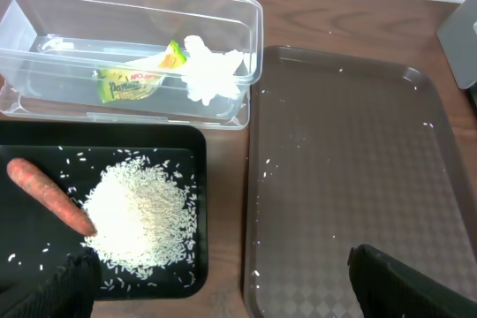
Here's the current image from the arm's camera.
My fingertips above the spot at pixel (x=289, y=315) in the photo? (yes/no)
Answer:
Yes
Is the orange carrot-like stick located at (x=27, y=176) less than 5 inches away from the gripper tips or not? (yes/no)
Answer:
No
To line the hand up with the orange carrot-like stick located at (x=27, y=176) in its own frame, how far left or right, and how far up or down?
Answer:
Left 8.2 inches / down 3.1 inches
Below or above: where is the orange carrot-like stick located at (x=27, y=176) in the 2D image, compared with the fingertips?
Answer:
Above
